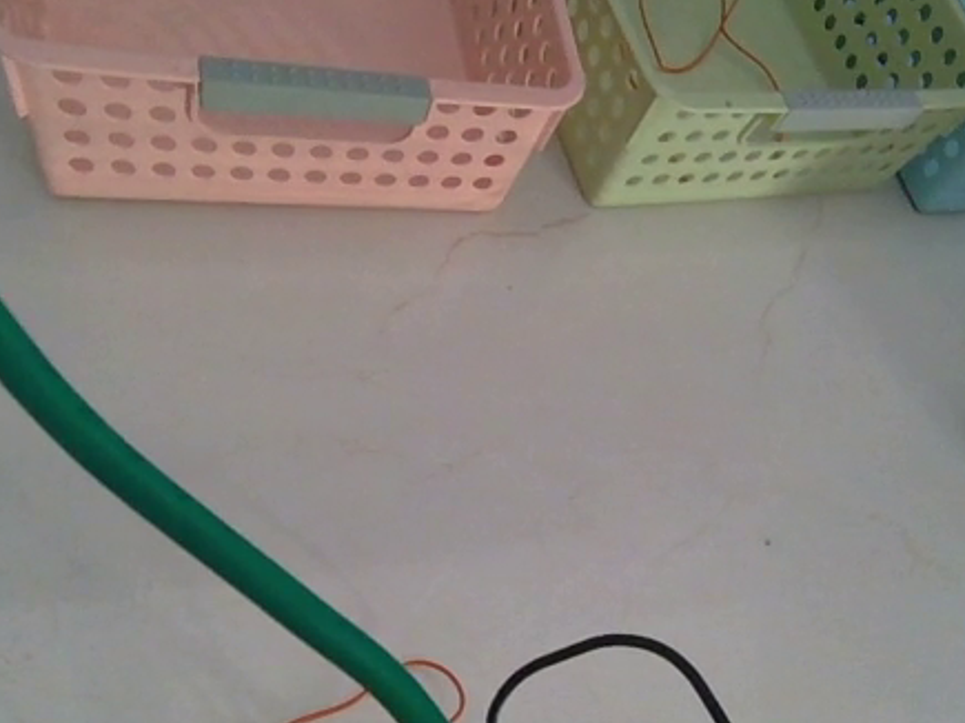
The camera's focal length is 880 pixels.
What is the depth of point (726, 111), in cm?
35.7
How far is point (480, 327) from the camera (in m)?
0.378
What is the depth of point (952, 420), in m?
0.440
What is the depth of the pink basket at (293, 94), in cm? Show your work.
Actual size ≈ 20.1 cm
Opposite edges: (7, 74), (580, 74)
Size in pixels = 580 - 7 = 573 px
Depth = focal length × actual size / size in pixels = 880 × 20.1 / 573 = 30.9 cm
